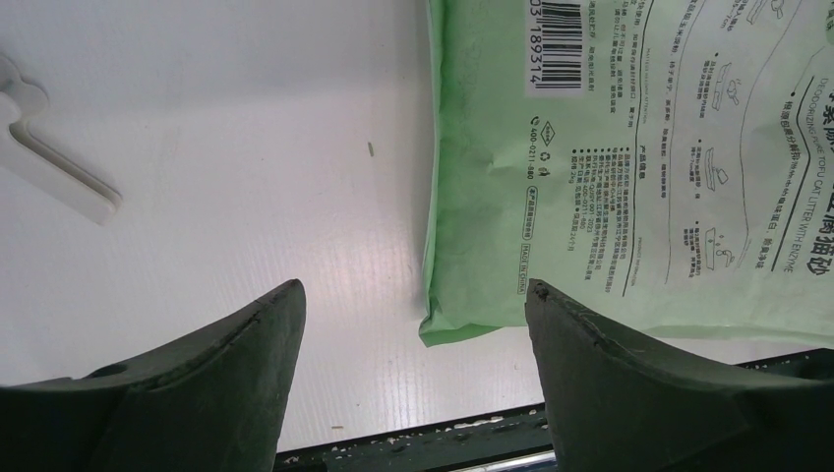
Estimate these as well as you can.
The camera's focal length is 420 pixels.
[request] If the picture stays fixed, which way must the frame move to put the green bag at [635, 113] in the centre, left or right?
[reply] right
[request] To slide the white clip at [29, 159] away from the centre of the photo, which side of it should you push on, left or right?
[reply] right
